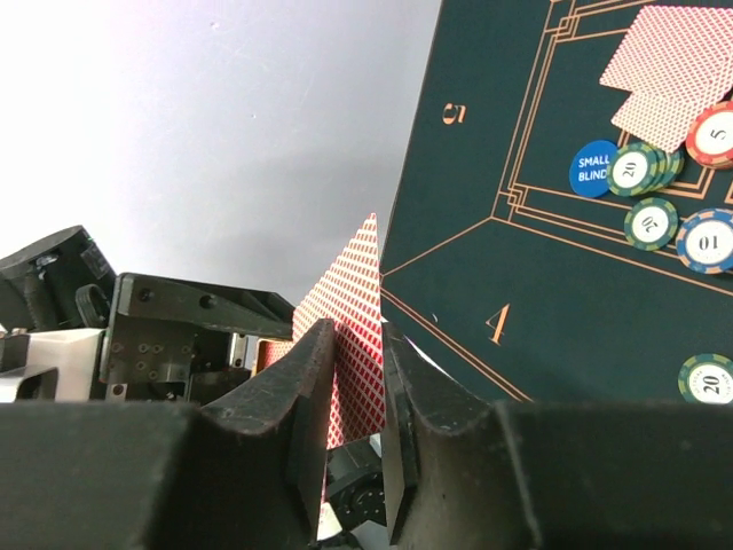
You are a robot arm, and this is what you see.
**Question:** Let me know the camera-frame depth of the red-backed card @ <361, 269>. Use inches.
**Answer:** 5.3

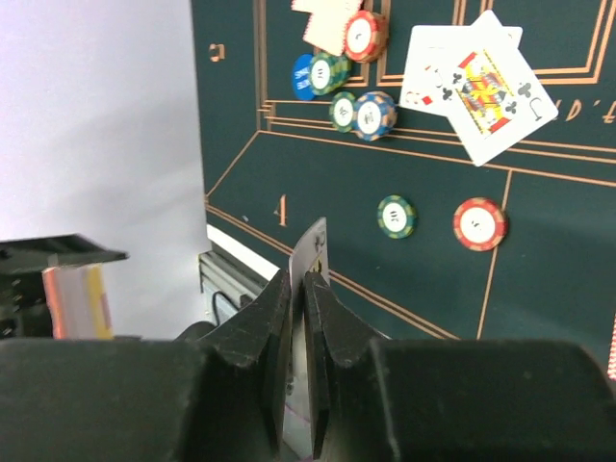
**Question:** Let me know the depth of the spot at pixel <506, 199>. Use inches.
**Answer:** 10.6

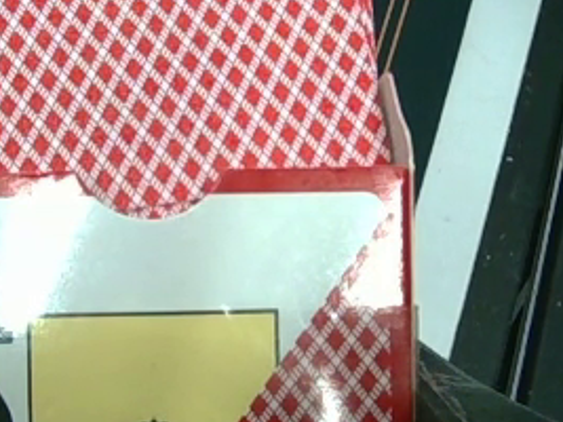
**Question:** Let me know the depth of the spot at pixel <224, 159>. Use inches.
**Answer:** 4.2

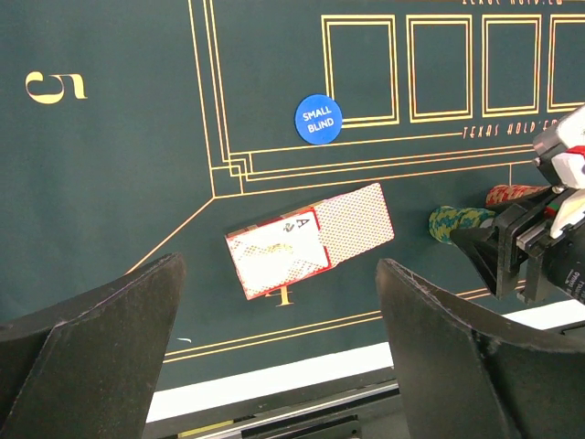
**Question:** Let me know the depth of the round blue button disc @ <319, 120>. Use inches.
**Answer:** 14.0

